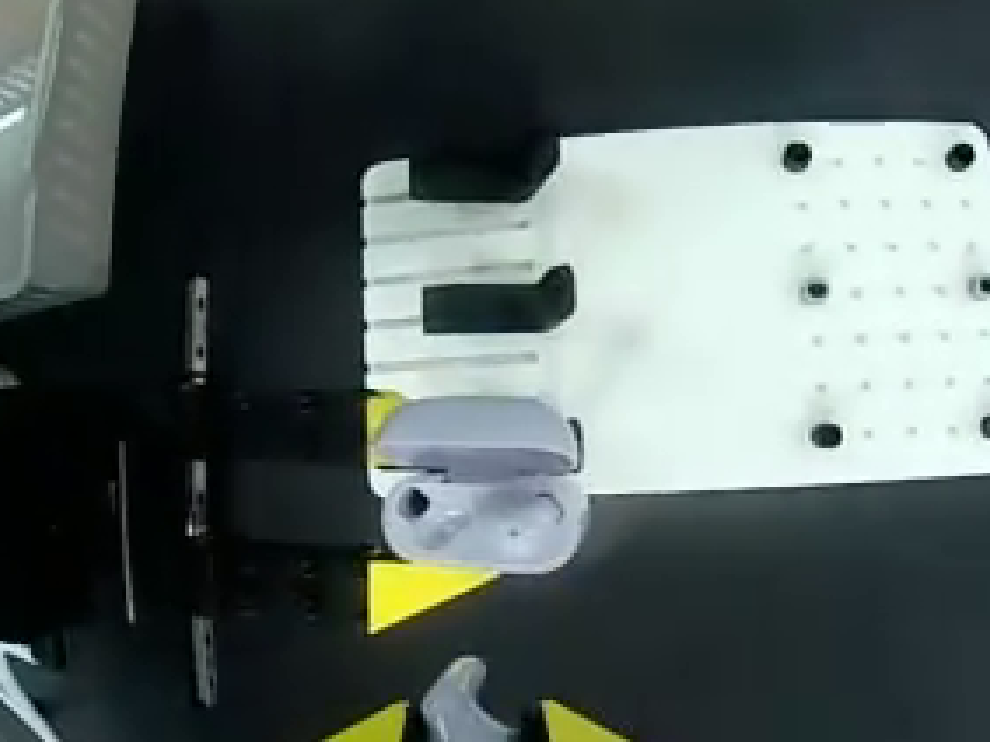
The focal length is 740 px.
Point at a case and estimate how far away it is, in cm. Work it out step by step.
Pixel: (474, 502)
Edges: (386, 484), (582, 484)
Size in pixels = 582 - 386 = 196 px
Physical size ≈ 4.9 cm
Depth = focal length · physical size / size in pixels = 740 · 4.9 / 196 = 18.5 cm
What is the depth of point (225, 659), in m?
0.355
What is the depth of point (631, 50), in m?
0.308
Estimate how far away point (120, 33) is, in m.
0.367
